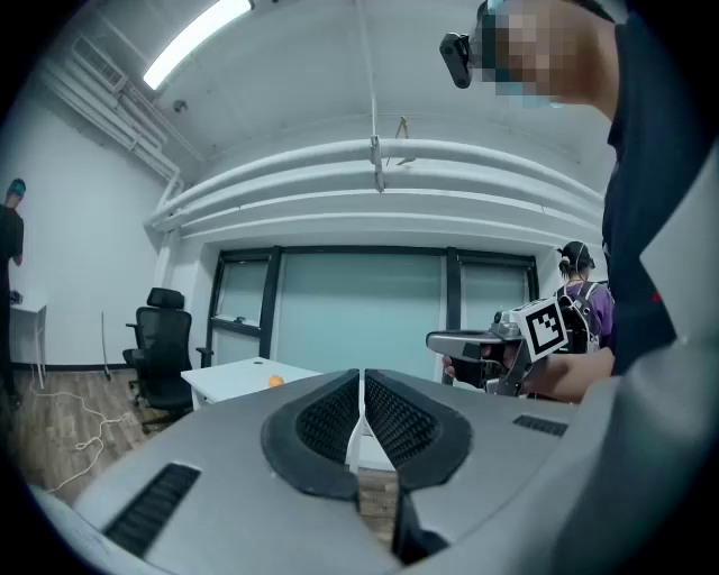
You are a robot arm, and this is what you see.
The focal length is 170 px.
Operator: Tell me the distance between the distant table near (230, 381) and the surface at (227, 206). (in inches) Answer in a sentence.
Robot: The surface at (227, 206) lies at a distance from the distant table near (230, 381) of about 57.5 inches.
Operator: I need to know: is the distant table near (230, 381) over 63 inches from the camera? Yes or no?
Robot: no
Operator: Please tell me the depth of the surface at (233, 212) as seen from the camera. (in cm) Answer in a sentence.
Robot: The camera sees the surface at (233, 212) at a depth of 143.5 centimetres.
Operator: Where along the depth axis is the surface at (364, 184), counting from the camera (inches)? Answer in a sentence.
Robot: The surface at (364, 184) sits 41.1 inches from the camera.
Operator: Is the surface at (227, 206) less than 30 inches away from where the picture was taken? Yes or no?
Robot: no
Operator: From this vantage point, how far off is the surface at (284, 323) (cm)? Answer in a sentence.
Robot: The z-distance from the camera to the surface at (284, 323) is 162.0 centimetres.
